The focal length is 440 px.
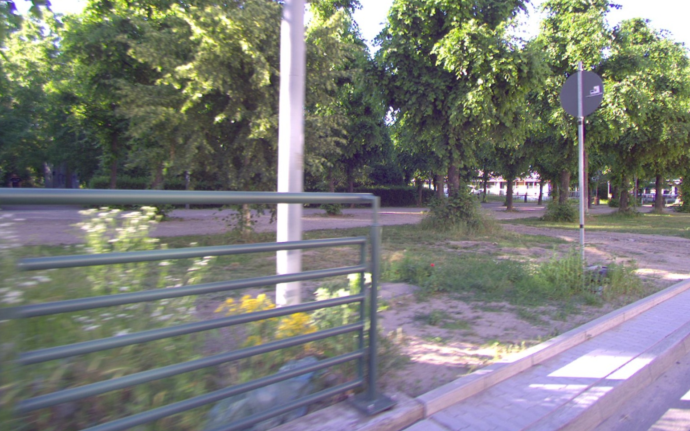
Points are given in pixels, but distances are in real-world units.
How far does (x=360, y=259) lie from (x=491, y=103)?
21.8 feet

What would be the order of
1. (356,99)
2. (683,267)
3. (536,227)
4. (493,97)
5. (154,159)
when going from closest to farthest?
(683,267) < (154,159) < (493,97) < (536,227) < (356,99)

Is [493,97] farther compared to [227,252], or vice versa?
[493,97]

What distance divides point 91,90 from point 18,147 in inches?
1506

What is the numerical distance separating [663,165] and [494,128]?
18.8m

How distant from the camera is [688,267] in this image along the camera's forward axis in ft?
24.7

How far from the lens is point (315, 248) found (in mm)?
8629

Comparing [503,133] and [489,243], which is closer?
[489,243]

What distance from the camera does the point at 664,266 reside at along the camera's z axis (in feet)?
25.5

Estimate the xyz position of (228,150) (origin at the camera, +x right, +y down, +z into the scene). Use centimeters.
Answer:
(-239, -130, 919)

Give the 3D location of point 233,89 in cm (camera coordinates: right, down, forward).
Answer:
(-212, -232, 847)

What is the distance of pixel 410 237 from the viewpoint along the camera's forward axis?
1127cm

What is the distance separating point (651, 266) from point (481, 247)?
3297 mm

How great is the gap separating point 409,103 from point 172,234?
7424 mm

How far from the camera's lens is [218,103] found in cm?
933

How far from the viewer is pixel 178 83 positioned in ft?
28.8

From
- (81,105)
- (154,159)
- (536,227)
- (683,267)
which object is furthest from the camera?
(81,105)

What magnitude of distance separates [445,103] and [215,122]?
7048 millimetres

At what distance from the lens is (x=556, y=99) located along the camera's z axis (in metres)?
17.7

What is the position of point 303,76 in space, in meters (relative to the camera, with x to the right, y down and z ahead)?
(-0.32, -1.02, 3.33)

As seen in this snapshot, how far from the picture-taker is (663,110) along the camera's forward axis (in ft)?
65.1

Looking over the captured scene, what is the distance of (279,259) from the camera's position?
7.61 m
